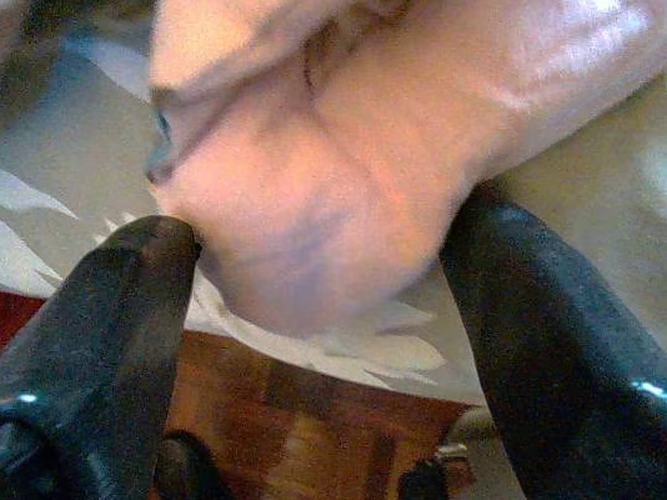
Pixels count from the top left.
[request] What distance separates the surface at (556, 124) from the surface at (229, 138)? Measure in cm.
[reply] 5.1 cm.
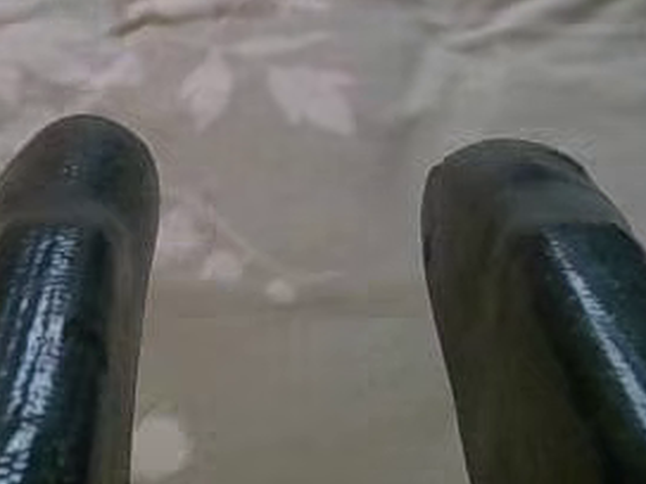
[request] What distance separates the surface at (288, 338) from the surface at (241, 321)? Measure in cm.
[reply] 1.7 cm.
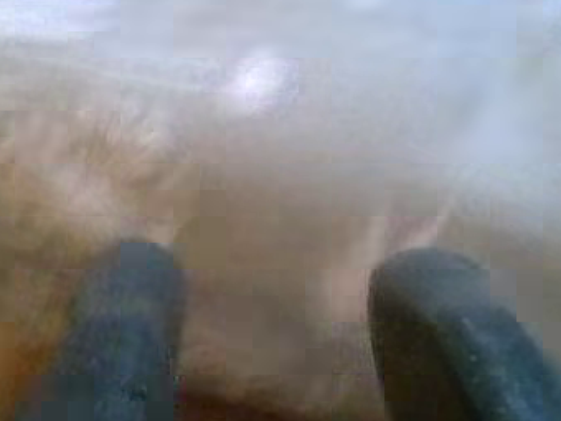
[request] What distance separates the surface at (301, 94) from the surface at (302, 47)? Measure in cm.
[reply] 2.1 cm.
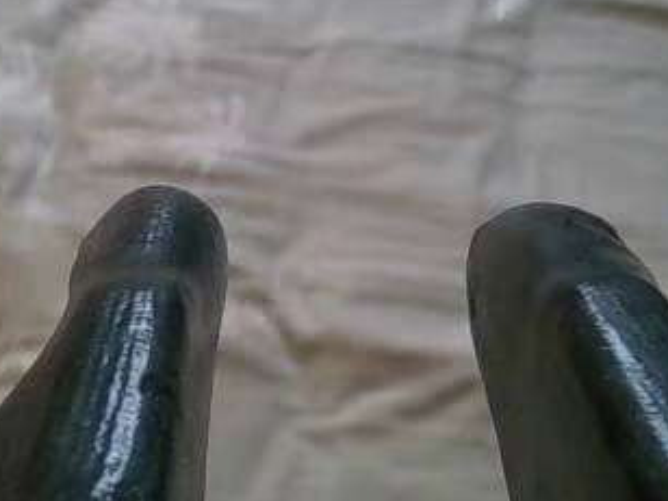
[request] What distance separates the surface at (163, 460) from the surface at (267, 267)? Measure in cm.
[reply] 38.2 cm.
